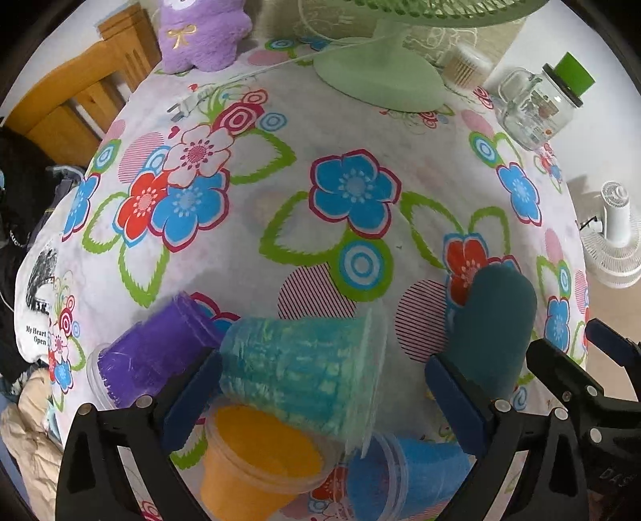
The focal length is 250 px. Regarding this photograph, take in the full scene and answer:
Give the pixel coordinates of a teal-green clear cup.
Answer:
(305,365)

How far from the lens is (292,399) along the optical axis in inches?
4.04

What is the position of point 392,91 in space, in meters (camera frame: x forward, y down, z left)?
(0.206, -0.208, -0.077)

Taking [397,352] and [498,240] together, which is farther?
[498,240]

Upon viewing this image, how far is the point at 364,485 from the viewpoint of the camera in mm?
117

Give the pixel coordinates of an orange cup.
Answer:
(257, 461)

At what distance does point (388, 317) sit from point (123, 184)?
27.8 cm

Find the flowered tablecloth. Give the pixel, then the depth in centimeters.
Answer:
[353,192], 19.0 centimeters

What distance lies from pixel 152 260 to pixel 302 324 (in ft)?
0.46

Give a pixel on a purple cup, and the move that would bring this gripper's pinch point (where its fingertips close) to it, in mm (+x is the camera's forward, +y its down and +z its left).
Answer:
(156, 353), offset (-27, 4, 87)

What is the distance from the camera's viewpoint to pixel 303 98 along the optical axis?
208 millimetres

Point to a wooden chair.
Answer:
(56, 134)

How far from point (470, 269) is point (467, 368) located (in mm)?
97

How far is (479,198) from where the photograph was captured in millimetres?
204

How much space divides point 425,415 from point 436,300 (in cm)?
9.4

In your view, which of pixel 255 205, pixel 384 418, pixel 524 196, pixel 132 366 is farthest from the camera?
pixel 524 196

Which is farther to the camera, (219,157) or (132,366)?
(219,157)

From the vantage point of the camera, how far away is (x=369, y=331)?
4.24 inches

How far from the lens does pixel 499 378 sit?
11.7 centimetres

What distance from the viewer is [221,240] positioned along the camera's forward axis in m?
0.17

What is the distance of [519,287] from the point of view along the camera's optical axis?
13.5cm

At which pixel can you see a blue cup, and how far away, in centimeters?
(409,477), 9.4 centimeters

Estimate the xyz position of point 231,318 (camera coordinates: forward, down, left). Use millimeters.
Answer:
(164, 28, 64)
